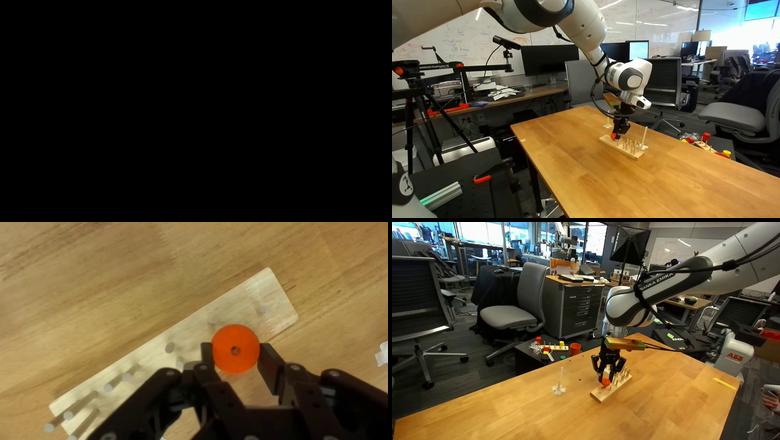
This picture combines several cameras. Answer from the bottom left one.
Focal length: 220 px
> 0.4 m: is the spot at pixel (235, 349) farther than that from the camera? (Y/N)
N
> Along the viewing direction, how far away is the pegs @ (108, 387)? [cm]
16.8 cm
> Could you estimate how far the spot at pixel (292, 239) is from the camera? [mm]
203 mm
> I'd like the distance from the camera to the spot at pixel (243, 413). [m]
0.083 m
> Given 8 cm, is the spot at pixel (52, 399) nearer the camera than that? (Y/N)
N
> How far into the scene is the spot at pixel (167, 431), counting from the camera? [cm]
20.0 cm
